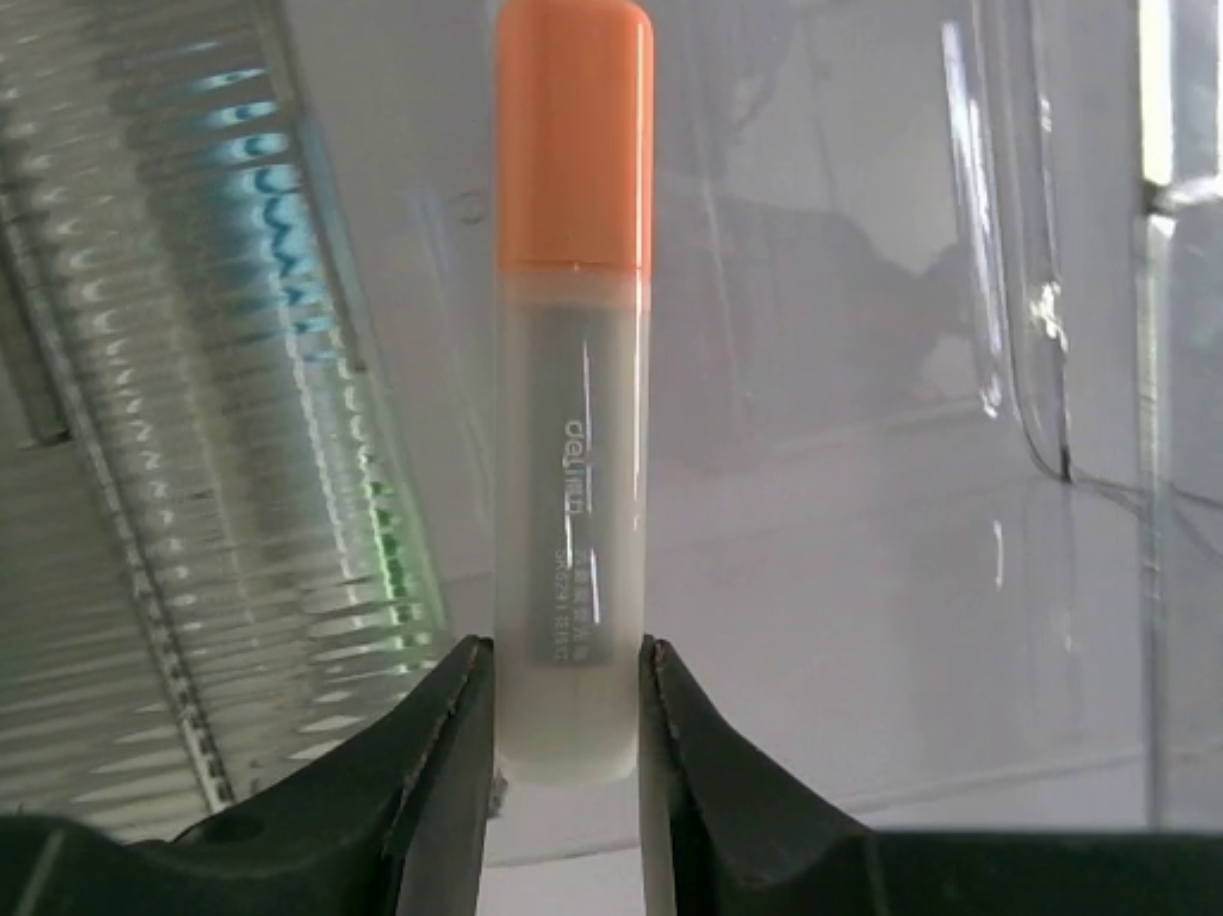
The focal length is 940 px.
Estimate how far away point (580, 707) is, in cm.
13.4
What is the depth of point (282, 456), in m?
0.232
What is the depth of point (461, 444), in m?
0.309
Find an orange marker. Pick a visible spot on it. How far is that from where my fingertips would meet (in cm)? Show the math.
Where the fingertips would meet: at (564, 657), depth ≈ 14.9 cm
Orange marker: at (573, 48), depth ≈ 13.0 cm
Forward = object depth − fingertip depth = 13.0 − 14.9 = -1.9 cm
Right of the fingertips ≈ 0.2 cm
Down from the fingertips ≈ -8.7 cm
Straight-line distance = √(forward² + right² + down²) = √((-1.9)² + 0.2² + (-8.7)²) = 8.9 cm
